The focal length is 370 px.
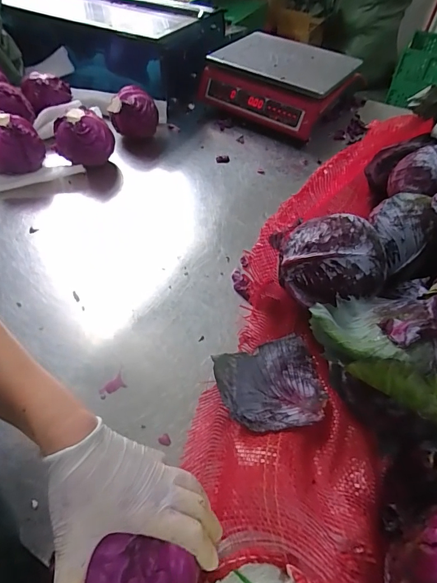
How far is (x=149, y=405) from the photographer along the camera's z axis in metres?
0.436

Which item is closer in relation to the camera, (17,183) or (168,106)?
(17,183)

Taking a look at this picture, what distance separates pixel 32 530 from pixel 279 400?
28.3 cm

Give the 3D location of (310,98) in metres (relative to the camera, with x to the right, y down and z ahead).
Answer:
(0.167, -0.348, 0.665)

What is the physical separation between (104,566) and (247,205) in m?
0.527

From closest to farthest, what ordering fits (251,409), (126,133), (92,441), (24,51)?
1. (92,441)
2. (251,409)
3. (126,133)
4. (24,51)

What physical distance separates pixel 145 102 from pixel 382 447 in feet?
2.205

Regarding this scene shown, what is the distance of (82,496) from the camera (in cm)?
25.2

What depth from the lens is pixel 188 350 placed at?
480 mm

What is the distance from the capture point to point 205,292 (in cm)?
53.8

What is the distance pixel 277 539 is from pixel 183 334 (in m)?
0.250

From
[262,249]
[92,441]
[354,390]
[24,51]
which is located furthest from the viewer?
[24,51]

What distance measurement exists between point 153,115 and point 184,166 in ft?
0.384

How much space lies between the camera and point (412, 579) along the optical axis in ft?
0.874

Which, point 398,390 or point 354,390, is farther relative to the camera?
point 354,390

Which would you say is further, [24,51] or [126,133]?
[24,51]

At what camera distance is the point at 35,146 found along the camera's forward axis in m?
0.615

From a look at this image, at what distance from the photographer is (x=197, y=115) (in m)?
0.809

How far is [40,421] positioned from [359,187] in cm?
55.4

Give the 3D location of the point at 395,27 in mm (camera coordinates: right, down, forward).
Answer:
(738, -1104, 1537)

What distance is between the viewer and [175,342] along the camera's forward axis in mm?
486

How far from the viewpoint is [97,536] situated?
0.258m

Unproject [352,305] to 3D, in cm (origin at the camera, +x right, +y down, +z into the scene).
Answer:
(14.8, 1.5, 41.1)
